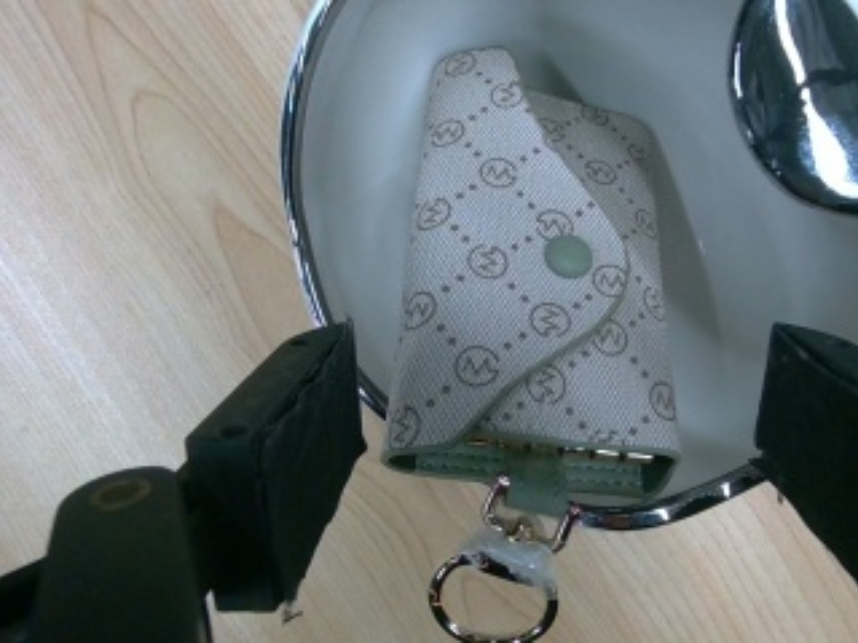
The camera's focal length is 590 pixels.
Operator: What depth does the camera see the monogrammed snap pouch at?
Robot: 11.9 cm
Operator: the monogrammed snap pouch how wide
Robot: 5.9 cm
